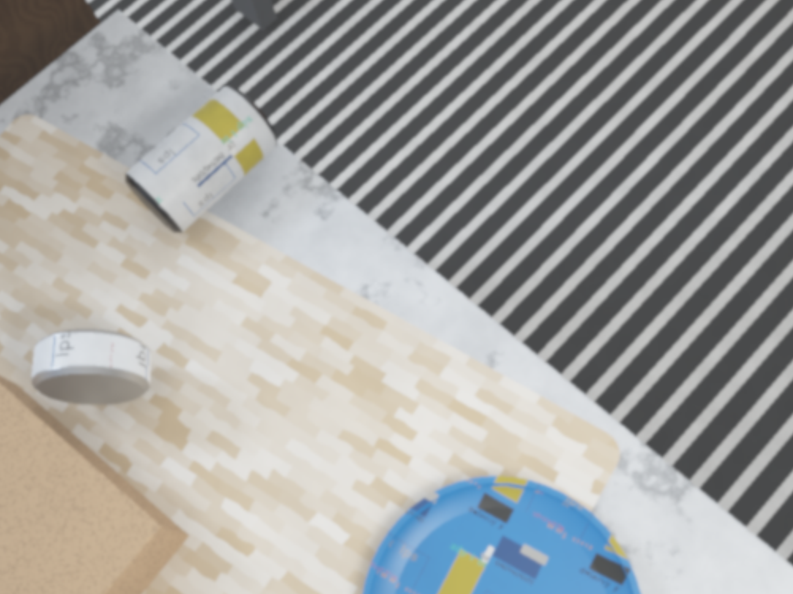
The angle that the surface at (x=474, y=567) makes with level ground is 0 degrees.
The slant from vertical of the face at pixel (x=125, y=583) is 1 degree.
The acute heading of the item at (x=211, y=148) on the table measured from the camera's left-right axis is 46 degrees.
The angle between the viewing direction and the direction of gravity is 25 degrees.
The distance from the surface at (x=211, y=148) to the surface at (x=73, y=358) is 8.1 in.
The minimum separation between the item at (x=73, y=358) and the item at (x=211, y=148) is 4.2 in.
